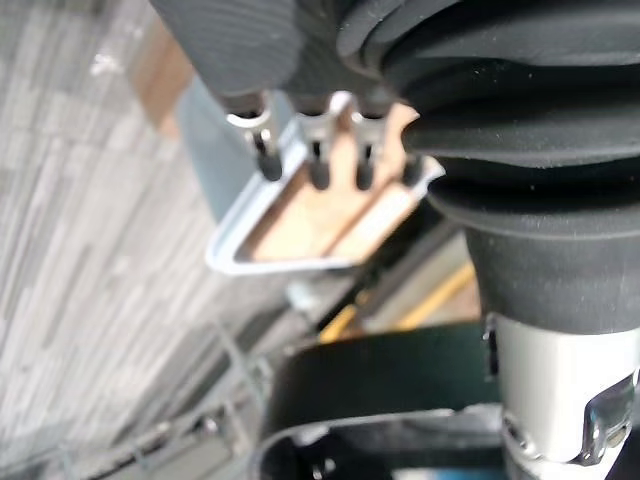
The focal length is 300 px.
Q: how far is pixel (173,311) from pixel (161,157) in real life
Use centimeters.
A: Approx. 94.5 cm
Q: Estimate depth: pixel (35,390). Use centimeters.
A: Approx. 130.4 cm
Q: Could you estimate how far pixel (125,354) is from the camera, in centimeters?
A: Approx. 155.1 cm
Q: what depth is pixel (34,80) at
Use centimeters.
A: Approx. 54.9 cm
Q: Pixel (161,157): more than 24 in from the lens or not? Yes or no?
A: Yes
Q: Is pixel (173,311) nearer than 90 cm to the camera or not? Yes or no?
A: No
